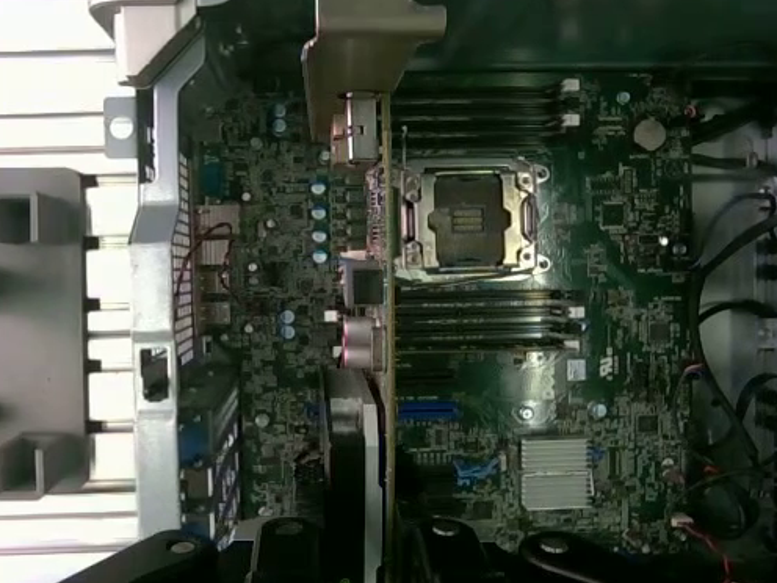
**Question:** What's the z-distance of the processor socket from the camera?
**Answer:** 14.9 in.

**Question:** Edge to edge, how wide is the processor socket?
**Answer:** 3.3 in.

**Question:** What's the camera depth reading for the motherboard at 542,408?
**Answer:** 15.2 in.

